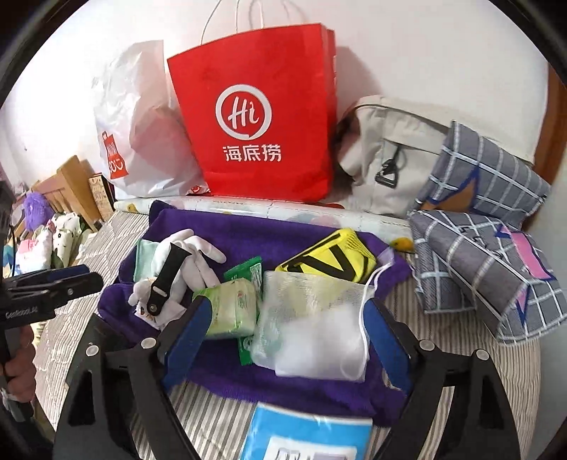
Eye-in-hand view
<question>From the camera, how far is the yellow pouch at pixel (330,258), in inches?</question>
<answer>That's 9.2in.</answer>
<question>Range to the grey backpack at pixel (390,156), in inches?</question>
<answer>10.1in or so.</answer>
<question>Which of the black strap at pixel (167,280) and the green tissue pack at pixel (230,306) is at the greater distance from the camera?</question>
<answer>The farther one is the black strap.</answer>
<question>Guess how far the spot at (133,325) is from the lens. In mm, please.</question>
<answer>222mm from the camera.</answer>
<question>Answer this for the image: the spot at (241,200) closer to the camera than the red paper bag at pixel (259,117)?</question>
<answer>No.</answer>
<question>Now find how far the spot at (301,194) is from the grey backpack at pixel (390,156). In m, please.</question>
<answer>About 0.149m.</answer>
